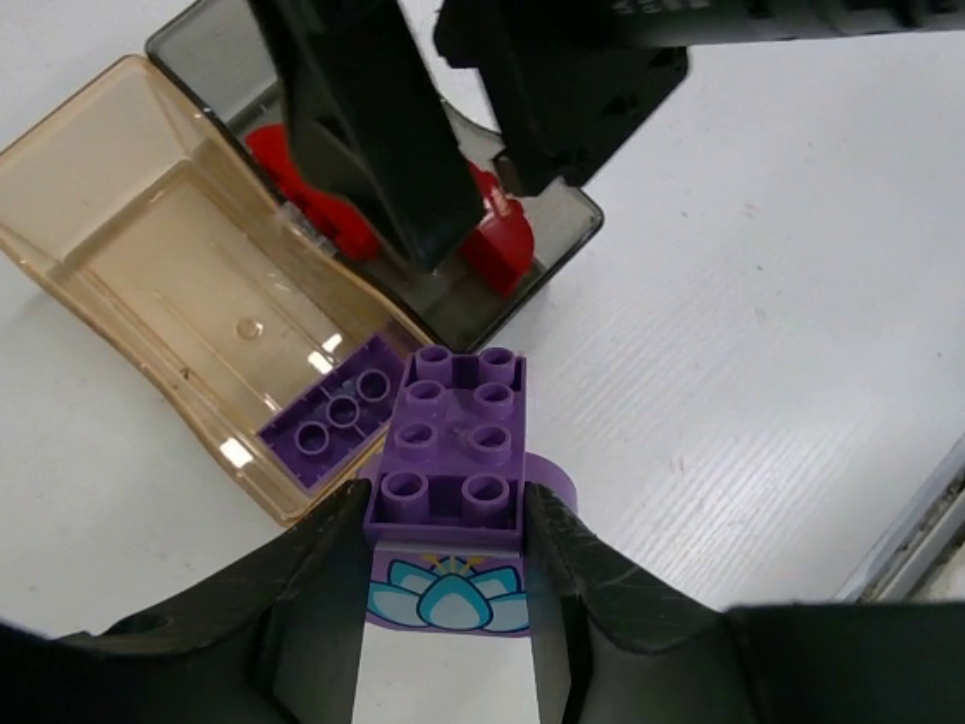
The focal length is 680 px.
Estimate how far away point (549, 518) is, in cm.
11.7
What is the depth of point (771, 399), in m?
0.317
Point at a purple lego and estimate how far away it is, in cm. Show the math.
Pixel: (346, 408)
Endpoints: (318, 383), (368, 442)
Size in the image = √((368 - 318)² + (442 - 383)²) = 77 px
Real size ≈ 3.1 cm
Depth = focal length × real size / size in the image = 680 × 3.1 / 77 = 27.4 cm
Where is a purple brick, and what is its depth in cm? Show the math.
Pixel: (449, 482)
Endpoints: (387, 441), (523, 450)
Size in the image = √((523 - 387)² + (450 - 441)²) = 136 px
Real size ≈ 3.0 cm
Depth = focal length × real size / size in the image = 680 × 3.0 / 136 = 15.0 cm
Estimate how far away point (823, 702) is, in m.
0.030
